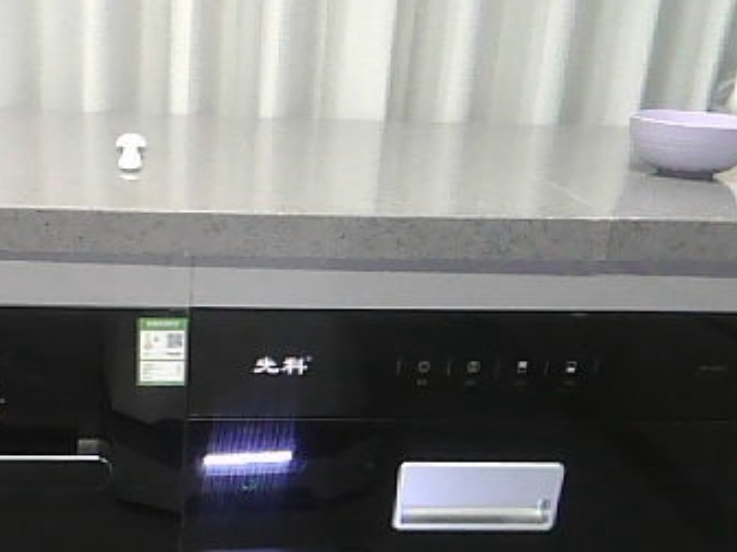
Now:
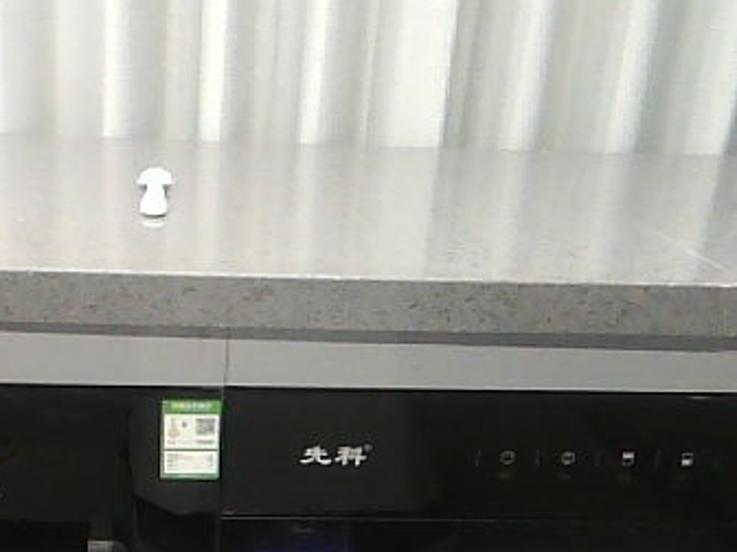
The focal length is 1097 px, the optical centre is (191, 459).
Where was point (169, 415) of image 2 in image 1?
[144, 331]
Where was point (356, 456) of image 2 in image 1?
[299, 366]
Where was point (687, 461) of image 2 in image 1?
[571, 368]
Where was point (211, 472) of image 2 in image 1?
[179, 379]
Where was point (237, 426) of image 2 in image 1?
[200, 340]
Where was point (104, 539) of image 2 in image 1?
[91, 437]
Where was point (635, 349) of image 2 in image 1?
[523, 273]
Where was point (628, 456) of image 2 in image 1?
[522, 365]
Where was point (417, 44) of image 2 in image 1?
[361, 30]
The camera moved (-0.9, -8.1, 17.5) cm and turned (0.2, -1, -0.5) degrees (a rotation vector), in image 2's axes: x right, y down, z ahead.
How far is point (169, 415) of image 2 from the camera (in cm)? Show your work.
Match in image 1: (144, 331)
Lens distortion: small
With the camera's turn undone = (144, 331) rotated by (-0.2, 1, 0.5) degrees = (164, 335)
Shift in y = 335 − 415 = -80 px
Pixels from centre = 335 − 459 = -124 px
Depth = (focal length × move down − pixels from centre × move ahead) / shift = (1097 × (-8.1) − (-124) × 17.5) / (-80) = (-8885.7 − (-2170)) / (-80) = -6715.7 / (-80) = 83.9 cm
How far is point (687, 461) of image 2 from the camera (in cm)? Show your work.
Match in image 1: (571, 368)
Lens distortion: small
With the camera's turn undone = (571, 368) rotated by (-0.2, 1, 0.5) degrees = (593, 375)
Shift in x = 593 − 687 = -94 px
Pixels from centre = 593 − 191 = 402 px
Depth = (focal length × move right − pixels from centre × move ahead) / shift = (1097 × (-0.9) − 402 × 17.5) / (-94) = (-987.3 − 7035) / (-94) = -8022.3 / (-94) = 85.3 cm
